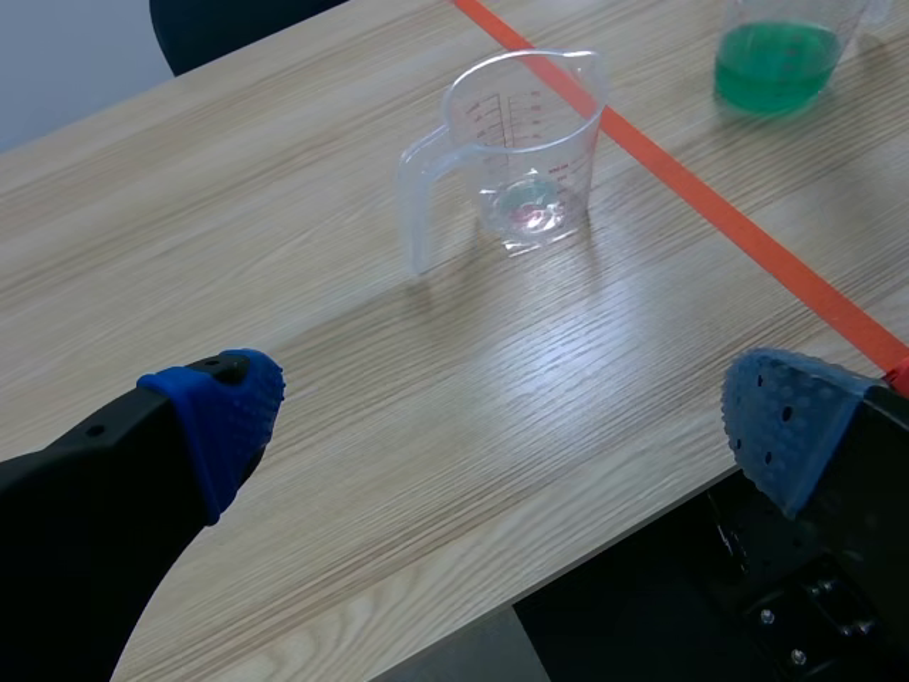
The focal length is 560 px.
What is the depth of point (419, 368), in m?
0.330
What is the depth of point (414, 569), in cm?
27.1
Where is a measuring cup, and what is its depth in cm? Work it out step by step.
Position in the image: (537, 188)
Edge pixels: (397, 178), (597, 133)
Span in the image = √((597 - 397)² + (178 - 133)²) = 205 px
Actual span ≈ 11.2 cm
Depth = focal length · actual span / span in the image = 560 · 11.2 / 205 = 30.6 cm
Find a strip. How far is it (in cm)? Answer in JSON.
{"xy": [806, 284], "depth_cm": 31.3}
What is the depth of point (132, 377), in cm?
36.5
